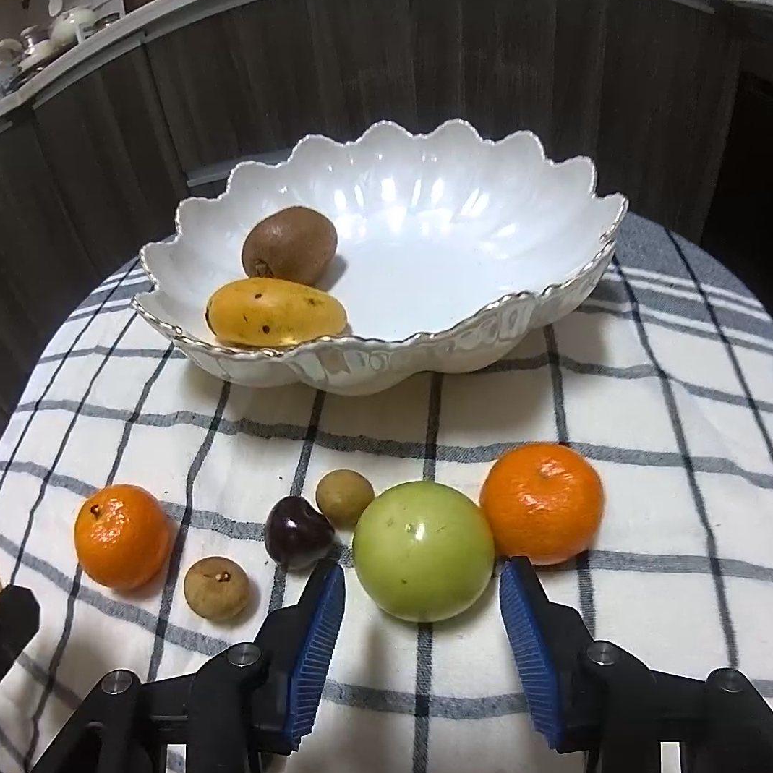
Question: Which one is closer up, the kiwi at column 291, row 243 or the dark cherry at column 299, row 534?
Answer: the dark cherry

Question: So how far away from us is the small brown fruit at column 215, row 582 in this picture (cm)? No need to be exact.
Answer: 15 centimetres

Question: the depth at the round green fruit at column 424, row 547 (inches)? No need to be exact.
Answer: 5 inches

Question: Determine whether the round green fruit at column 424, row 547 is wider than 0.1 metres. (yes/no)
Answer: no

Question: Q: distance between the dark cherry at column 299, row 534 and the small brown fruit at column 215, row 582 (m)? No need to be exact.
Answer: 0.04 metres

